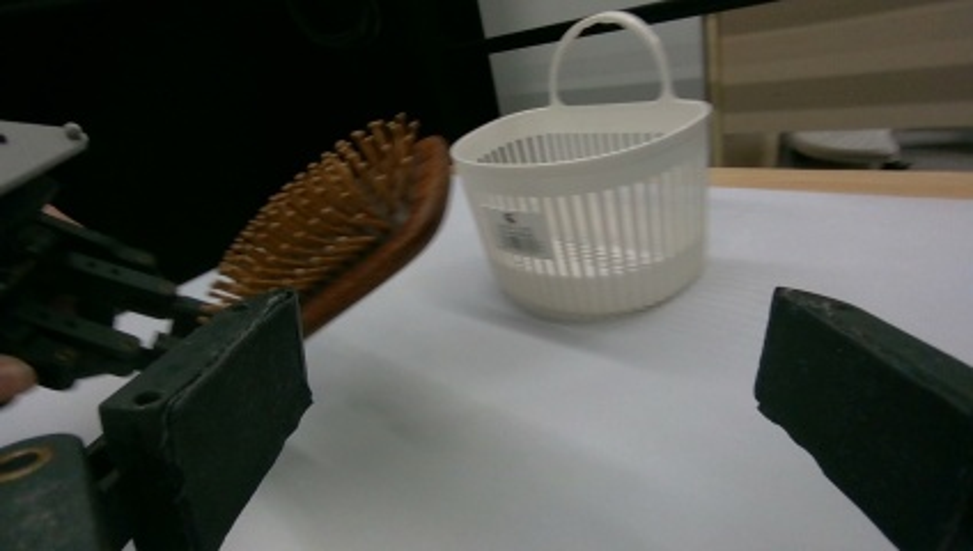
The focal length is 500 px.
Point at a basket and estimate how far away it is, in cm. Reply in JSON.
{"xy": [590, 216], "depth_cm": 26.0}
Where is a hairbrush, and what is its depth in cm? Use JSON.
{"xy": [333, 216], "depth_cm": 20.0}
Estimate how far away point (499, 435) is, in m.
0.237
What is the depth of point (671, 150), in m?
0.249
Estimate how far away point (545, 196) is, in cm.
26.2
